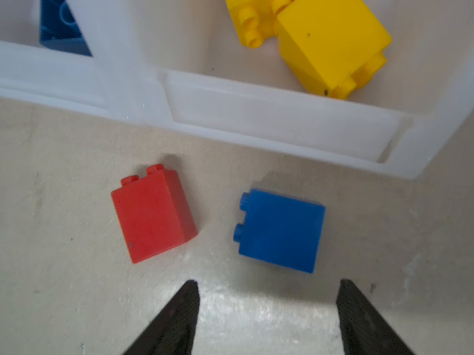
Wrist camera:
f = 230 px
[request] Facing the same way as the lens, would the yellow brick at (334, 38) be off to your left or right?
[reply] Right
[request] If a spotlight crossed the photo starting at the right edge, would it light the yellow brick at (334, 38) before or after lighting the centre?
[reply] Before
